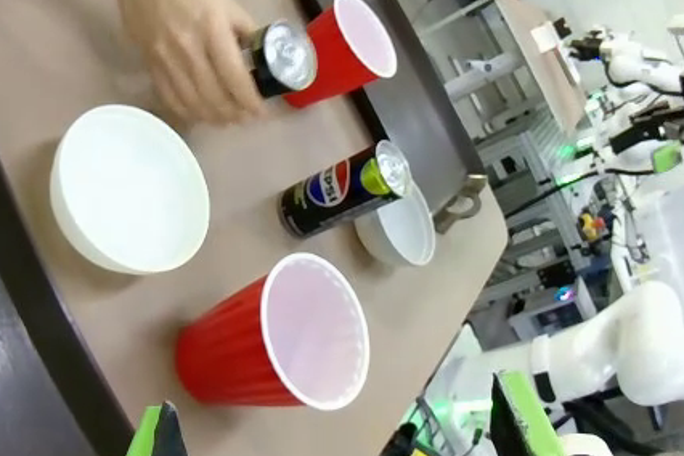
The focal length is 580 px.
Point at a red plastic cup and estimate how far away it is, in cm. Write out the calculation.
Location: (315, 341)
Endpoints: (190, 324), (368, 335)
Apparent size = sqrt((368 - 190)^2 + (335 - 324)^2) = 178 px
Physical size ≈ 11.9 cm
Distance = focal length * physical size / apparent size = 580 * 11.9 / 178 = 38.8 cm
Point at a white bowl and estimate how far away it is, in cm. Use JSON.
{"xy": [130, 199], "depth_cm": 34.6}
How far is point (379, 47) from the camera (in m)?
0.583
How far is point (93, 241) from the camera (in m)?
0.312
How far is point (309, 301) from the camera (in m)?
0.385
